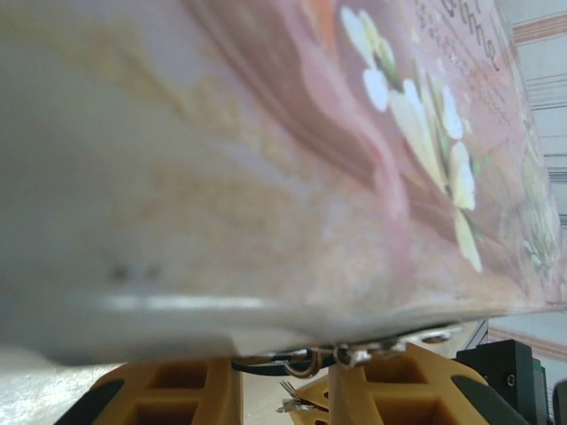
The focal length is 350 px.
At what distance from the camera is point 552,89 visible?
52.8 centimetres

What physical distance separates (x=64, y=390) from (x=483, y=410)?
145 millimetres

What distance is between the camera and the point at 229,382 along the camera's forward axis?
0.204 feet

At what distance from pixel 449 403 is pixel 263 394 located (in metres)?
0.18

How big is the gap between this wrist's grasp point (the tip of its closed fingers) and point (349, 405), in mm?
41

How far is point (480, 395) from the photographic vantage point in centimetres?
5.6

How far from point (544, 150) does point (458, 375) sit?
2.082 feet

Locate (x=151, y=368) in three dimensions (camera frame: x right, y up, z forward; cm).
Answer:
(-2.5, -3.1, 6.7)

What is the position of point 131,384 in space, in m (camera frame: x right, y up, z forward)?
(-0.027, -0.032, 0.062)

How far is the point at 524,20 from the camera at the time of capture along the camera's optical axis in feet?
1.76

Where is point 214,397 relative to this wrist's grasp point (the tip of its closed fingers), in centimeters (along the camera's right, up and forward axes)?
(-1.2, 0.3, -3.6)

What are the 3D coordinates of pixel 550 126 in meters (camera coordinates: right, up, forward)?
(0.425, 0.132, 0.537)

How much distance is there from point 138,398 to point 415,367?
1.99 inches

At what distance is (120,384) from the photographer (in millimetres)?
62

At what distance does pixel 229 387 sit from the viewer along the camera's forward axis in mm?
61

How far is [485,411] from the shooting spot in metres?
0.05

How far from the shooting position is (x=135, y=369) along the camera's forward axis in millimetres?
66

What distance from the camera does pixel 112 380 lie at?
64 mm

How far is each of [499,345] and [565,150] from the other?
0.53 meters

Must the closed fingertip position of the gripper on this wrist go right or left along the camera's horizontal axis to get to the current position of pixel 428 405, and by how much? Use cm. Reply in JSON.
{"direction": "right", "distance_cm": 2.4}
